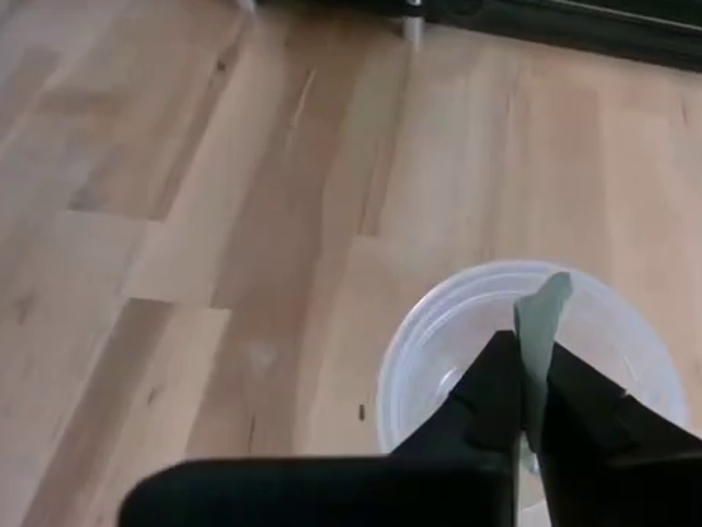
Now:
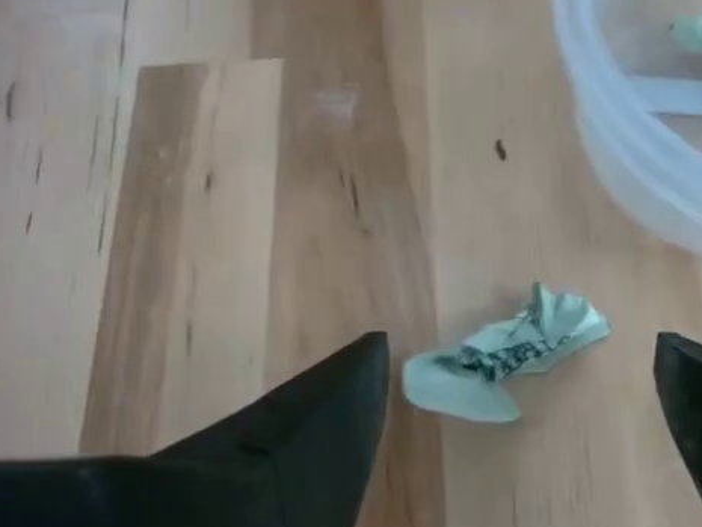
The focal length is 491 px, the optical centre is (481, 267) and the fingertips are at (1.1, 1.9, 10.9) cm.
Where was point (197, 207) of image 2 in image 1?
[137, 416]
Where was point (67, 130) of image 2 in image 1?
[59, 340]
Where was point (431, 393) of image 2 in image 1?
out of view
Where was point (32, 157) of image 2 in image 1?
[23, 361]
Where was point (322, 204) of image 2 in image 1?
[227, 431]
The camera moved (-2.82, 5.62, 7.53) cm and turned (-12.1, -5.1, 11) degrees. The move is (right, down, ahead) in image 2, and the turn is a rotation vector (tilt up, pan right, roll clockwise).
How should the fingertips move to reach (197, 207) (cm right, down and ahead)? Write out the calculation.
Match in image 1: (137, 416)
Lens distortion: small
Without the rotation = (137, 416) rotated by (12.1, 5.1, -11) degrees = (235, 356)
Parallax in y = 356 − 207 = 149 px
Pixels from centre = 356 − 267 = 89 px
Depth = (focal length × move down − pixels from centre × move ahead) / parallax = (491 × 5.62 − 89 × 7.53) / 149 = (2759.42 − 670.17) / 149 = 2089.25 / 149 = 14.0 cm
Right of the camera = (x − centre x) × depth / focal length = (197 − 481) × 14.0 / 491 = -8.1 cm
Down from the camera = (y − centre y) × depth / focal length = (207 − 267) × 14.0 / 491 = -1.7 cm
From the fingertips = (right, down, depth) − fingertips = (-8.1, -1.7, 14.0) − (1.1, 1.9, 10.9) = (-9.2, -3.6, 3.1) cm
Between the fingers? no
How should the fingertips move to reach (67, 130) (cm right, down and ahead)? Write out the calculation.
Match in image 1: (59, 340)
Lens distortion: small
Without the rotation = (59, 340) rotated by (12.1, 5.1, -11) degrees = (148, 303)
Parallax in y = 303 − 130 = 173 px
Pixels from centre = 303 − 267 = 36 px
Depth = (focal length × move down − pixels from centre × move ahead) / parallax = (491 × 5.62 − 36 × 7.53) / 173 = (2759.42 − 271.08) / 173 = 2488.34 / 173 = 14.4 cm
Right of the camera ≈ -12.3 cm
Down from the camera ≈ -4.1 cm
From the fingertips = (right, down, depth) − fingertips = (-12.3, -4.1, 14.4) − (1.1, 1.9, 10.9) = (-13.4, -6.0, 3.5) cm
Between the fingers? no
